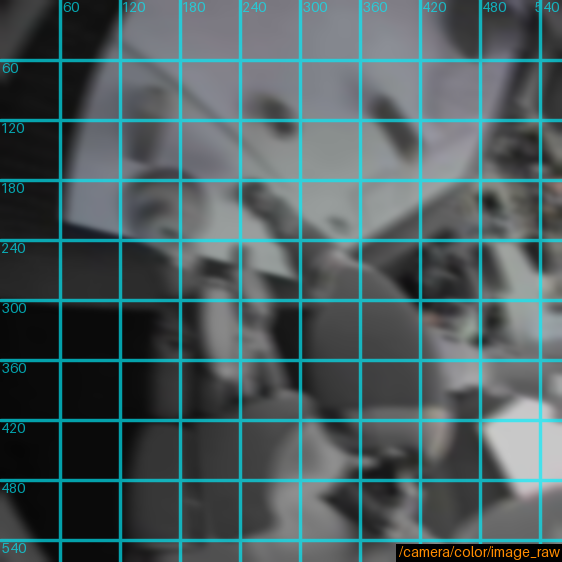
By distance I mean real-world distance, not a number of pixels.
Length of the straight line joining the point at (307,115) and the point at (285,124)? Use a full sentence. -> The real-world distance between the point at (307,115) and the point at (285,124) is approximately 0.021 metres.
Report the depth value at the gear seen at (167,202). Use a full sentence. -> From the lens, the gear seen at (167,202) is about 0.106 metres away.
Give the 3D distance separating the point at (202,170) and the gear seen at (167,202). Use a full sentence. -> The 3D distance between the point at (202,170) and the gear seen at (167,202) comes to 0.029 metres.
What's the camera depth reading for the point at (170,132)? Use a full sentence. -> In camera coordinates, the point at (170,132) has a depth of 0.084 metres.
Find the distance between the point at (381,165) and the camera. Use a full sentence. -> Seen from the camera, the point at (381,165) lies at a depth of 0.164 metres.
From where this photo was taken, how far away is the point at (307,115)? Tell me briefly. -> The camera depth at the point at (307,115) is 0.094 metres.
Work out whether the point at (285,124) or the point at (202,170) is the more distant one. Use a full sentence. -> Of the point at (285,124) and the point at (202,170), the more remote from the camera is the point at (202,170).
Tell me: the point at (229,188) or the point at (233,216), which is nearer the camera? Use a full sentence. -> In this photo, of the point at (229,188) and the point at (233,216), the one closer to the camera is the point at (229,188).
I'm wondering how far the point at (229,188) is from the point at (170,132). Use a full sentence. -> The direct distance between the point at (170,132) and the point at (229,188) works out to 0.059 metres.
